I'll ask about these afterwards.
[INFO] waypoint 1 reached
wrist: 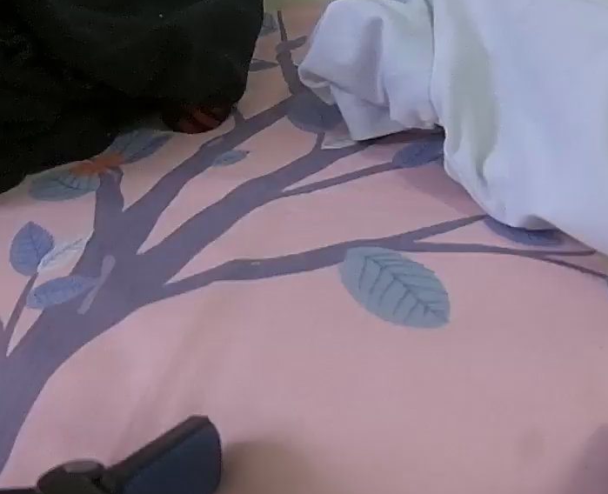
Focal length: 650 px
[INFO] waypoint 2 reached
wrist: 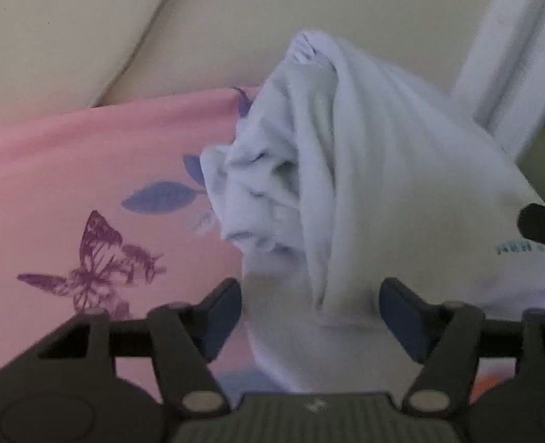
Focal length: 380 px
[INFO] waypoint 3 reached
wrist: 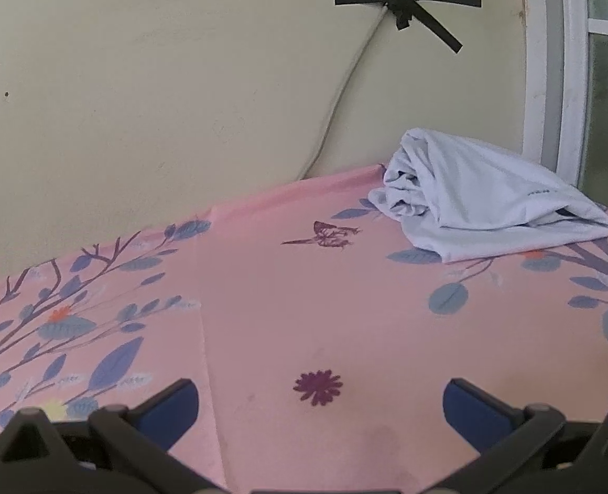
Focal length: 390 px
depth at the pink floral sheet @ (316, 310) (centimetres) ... 28
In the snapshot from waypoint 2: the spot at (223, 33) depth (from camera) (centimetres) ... 26
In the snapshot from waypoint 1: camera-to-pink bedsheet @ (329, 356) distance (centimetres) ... 20
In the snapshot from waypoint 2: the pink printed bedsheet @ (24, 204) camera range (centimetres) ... 20
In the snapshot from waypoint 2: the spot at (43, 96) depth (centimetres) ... 22
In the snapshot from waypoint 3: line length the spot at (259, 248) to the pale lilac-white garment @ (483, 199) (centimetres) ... 23
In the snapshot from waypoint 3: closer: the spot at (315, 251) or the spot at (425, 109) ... spot at (315, 251)
